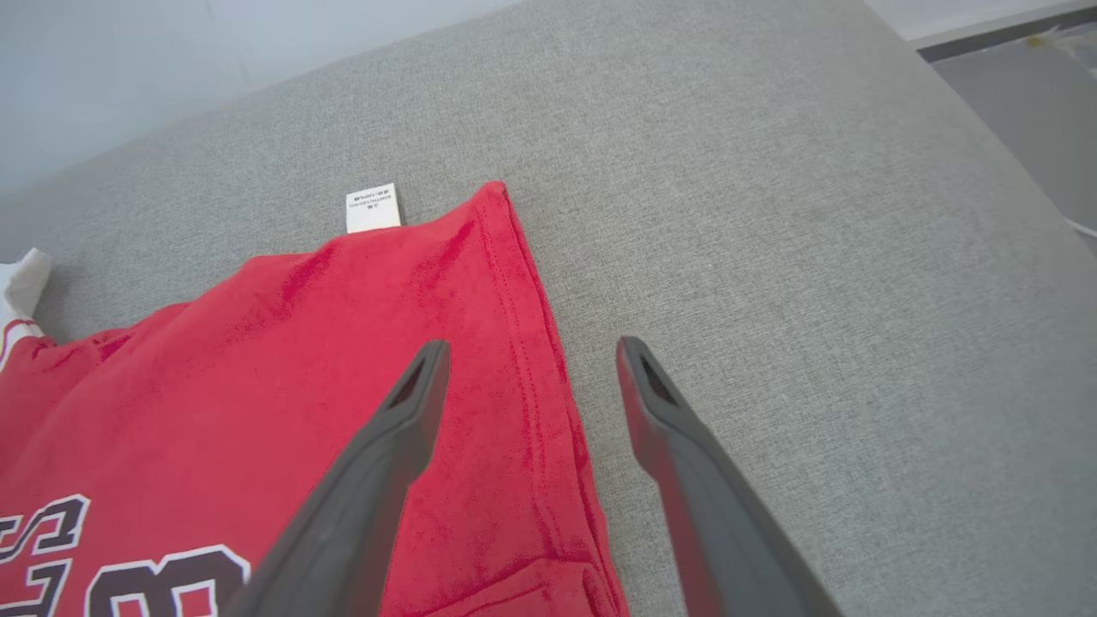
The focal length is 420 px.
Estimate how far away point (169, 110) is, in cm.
41.2
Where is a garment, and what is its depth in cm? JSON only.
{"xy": [258, 386], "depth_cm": 19.0}
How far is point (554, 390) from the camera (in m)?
0.170
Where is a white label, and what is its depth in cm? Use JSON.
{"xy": [373, 208], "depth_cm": 21.5}
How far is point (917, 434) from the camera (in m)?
0.163
